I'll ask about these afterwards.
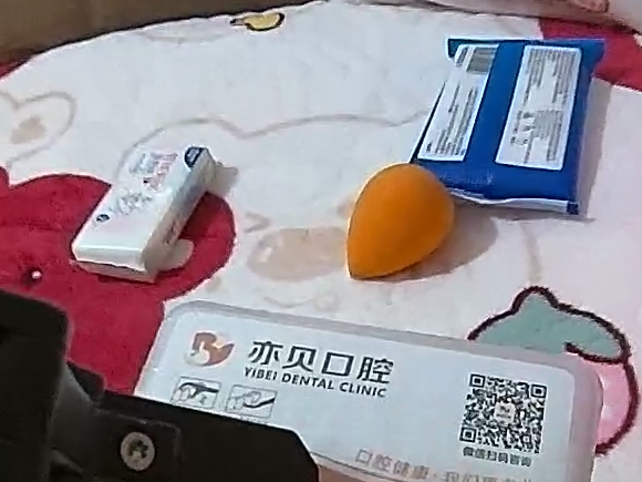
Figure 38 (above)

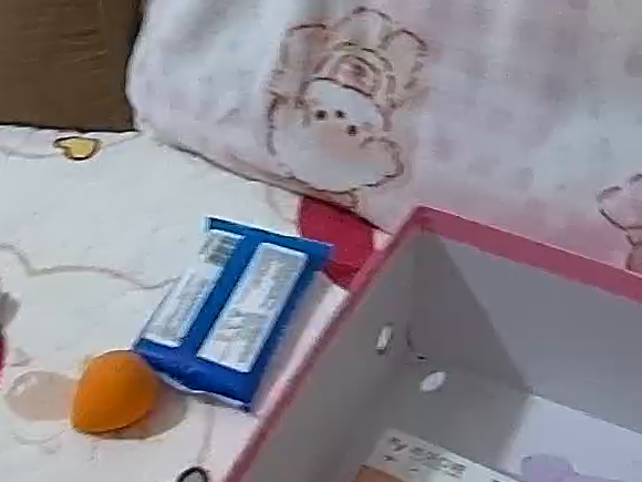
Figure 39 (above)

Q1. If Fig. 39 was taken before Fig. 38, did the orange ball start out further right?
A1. no

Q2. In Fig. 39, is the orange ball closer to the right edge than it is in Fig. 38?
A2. no

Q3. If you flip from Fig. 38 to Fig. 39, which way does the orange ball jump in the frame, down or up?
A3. down

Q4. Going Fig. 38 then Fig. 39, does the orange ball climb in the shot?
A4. no

